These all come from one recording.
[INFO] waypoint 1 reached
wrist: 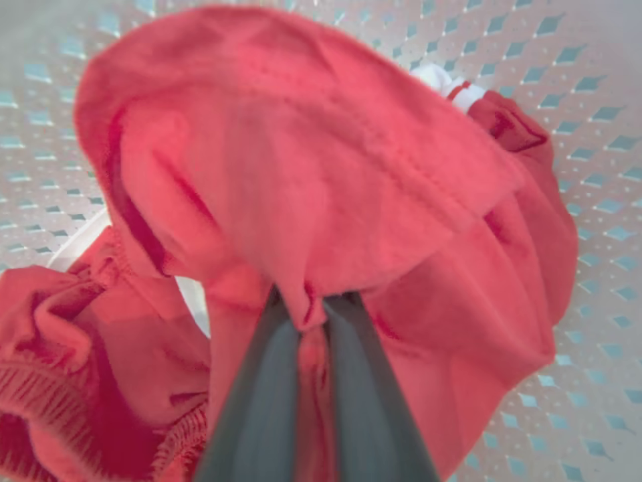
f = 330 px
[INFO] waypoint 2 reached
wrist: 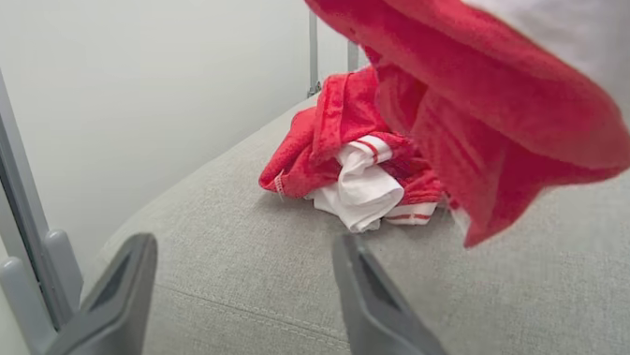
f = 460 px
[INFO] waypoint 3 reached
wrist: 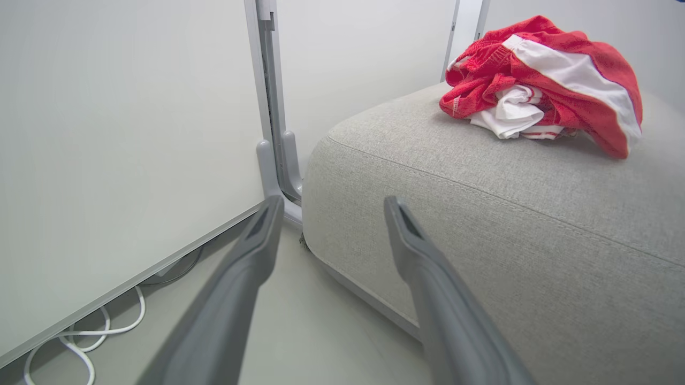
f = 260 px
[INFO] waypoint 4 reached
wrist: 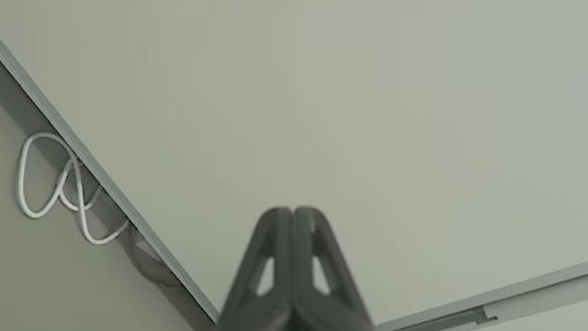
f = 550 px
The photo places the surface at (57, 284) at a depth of 75.2 centimeters.
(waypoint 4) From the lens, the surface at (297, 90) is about 72.2 centimeters away.
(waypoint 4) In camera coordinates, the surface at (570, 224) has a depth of 79.9 centimeters.
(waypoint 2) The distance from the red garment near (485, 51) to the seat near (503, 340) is 18.3 centimeters.
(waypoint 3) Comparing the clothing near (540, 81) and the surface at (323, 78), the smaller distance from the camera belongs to the clothing near (540, 81).
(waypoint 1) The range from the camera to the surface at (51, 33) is 9.7 centimeters.
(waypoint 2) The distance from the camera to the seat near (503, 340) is 28.4 centimeters.
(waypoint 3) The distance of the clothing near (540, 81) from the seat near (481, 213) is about 16.4 centimeters.
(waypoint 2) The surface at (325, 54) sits 159.6 centimeters from the camera.
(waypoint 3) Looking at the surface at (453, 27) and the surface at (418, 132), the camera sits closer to the surface at (418, 132).
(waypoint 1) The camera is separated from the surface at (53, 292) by 15.7 centimeters.
